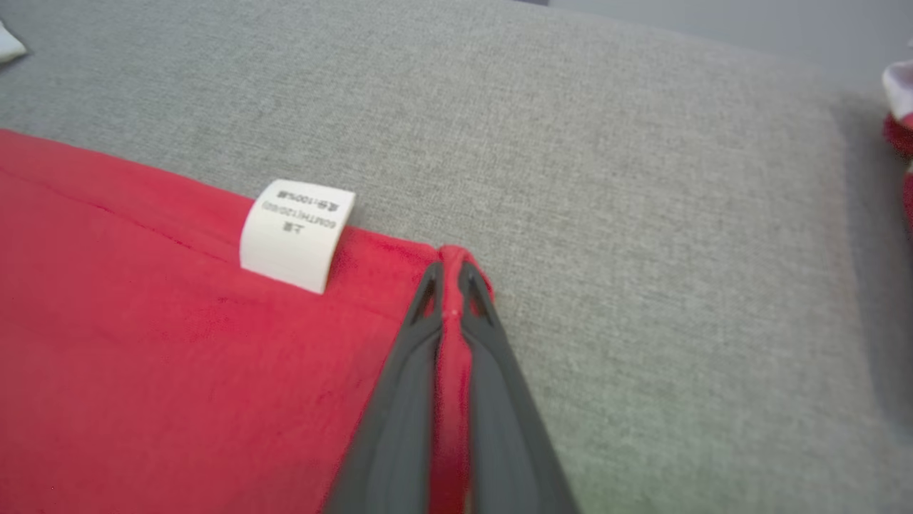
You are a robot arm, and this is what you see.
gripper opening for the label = 2.7 cm.
